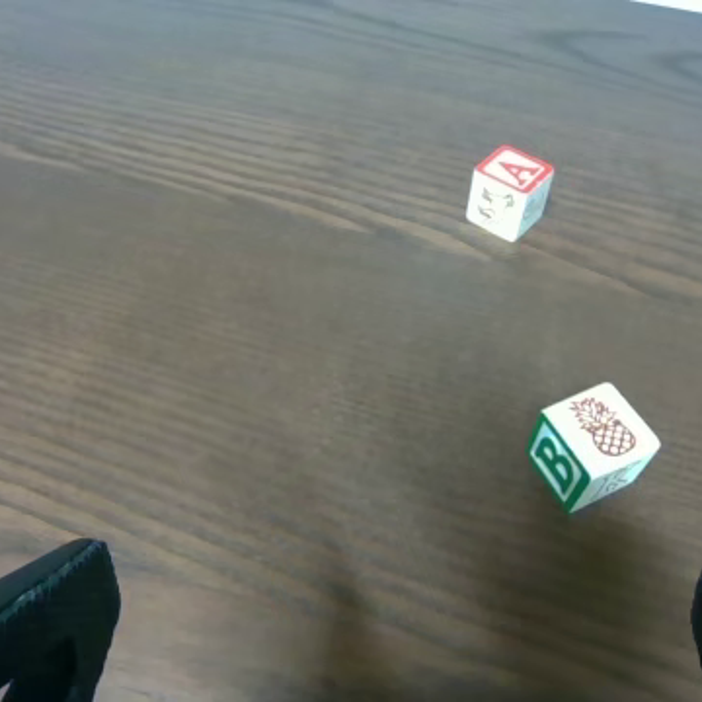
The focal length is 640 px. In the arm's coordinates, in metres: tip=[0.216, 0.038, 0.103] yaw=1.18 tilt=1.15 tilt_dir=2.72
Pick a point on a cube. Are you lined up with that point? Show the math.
Cube: pixel (593, 441)
Spot straight below the gripper: below the image
Offset right in the image ≈ 0.071 m
Offset up in the image ≈ 0.078 m
Image right, in the arm's axes = (cos(yaw), sin(yaw)) = (cos(1.18), sin(1.18)) = (0.381, 0.925)
Image up, in the arm's axes = (-sin(yaw), cos(yaw)) = (-0.925, 0.381)
Move = offset right * image right + offset up * image up = 0.071 * (0.381, 0.925) + 0.078 * (-0.925, 0.381) = (-0.045, 0.095) m
Target = tip + move = (0.216, 0.038) + (-0.045, 0.095) = (0.171, 0.133) m
Distance to move = sqrt((-0.045)^2 + 0.095^2) = 0.105 m
Lined up (within 0.02 m)? 0.105 >= 0.02, so no
